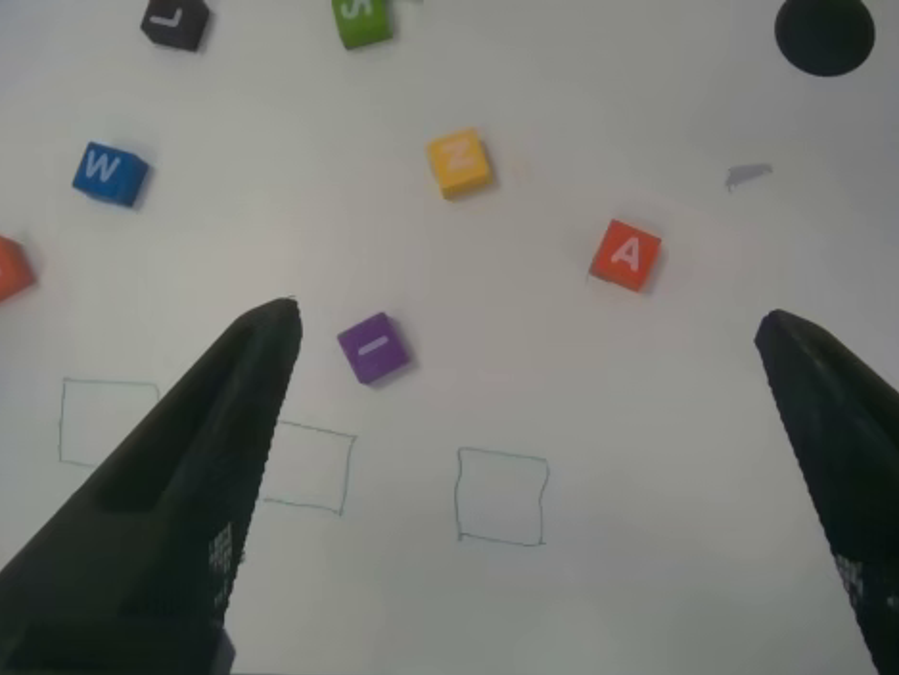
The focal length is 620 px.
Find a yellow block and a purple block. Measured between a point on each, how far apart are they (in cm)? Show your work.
Yellow block: pixel (457, 152), depth: about 35.4 cm
Purple block: pixel (372, 346), depth: about 34.1 cm
Difference in the image plane: about 11.9 cm
Depth difference = 35.4 - 34.1 = 1.3 cm
Straight-line distance = sqrt(difference in the image plane^2 + depth difference^2) = sqrt(11.9^2 + 1.3^2) = 12.0 cm
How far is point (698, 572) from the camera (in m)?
0.336
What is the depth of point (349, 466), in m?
0.349
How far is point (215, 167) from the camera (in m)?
0.375
